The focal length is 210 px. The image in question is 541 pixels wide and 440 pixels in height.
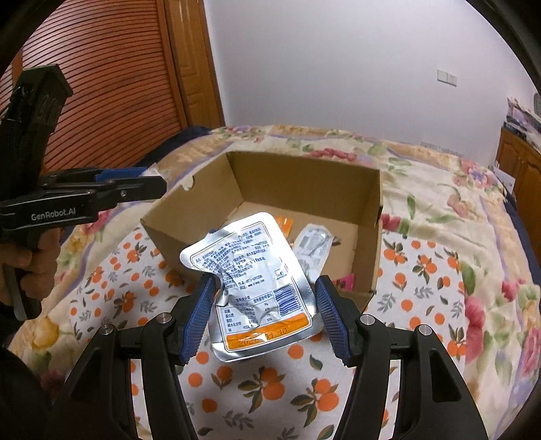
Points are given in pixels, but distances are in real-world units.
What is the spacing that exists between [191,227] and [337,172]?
27.5cm

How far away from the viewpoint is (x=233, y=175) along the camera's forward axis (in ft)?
1.468

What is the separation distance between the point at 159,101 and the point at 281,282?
0.968 meters

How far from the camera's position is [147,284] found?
12.94 inches

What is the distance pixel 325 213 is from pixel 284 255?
0.986 feet

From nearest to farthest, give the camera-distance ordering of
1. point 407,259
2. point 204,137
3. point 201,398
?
point 201,398 < point 407,259 < point 204,137

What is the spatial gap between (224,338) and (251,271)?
43 mm

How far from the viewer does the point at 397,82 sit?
3.331ft

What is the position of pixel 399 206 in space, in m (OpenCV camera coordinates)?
(0.341, -0.044, 0.446)

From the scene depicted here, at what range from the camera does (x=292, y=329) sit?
0.354 feet

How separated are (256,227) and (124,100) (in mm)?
863

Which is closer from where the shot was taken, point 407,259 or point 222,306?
point 222,306

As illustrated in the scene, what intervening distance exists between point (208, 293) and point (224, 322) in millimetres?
22

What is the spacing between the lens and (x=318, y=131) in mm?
856

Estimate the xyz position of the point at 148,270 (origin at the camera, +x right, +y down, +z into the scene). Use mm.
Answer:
(-228, 91, 355)

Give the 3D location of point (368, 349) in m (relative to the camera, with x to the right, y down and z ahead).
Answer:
(0.036, 0.043, 0.056)

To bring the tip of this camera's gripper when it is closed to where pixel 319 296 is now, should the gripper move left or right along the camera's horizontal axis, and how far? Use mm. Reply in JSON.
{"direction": "right", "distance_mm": 29}

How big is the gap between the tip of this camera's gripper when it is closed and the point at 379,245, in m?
0.127

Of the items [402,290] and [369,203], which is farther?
[369,203]

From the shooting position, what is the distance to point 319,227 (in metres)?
0.367

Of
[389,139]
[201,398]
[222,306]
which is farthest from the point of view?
[389,139]

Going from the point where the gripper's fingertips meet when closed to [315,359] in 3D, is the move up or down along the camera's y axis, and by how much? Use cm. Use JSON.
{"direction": "down", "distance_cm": 13.2}

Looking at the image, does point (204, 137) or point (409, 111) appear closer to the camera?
point (204, 137)

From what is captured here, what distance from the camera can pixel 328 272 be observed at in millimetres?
313

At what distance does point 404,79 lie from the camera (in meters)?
0.974

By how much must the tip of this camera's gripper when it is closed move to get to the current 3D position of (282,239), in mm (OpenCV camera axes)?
(10, -27, 1)

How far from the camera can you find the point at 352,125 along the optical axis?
1428 millimetres
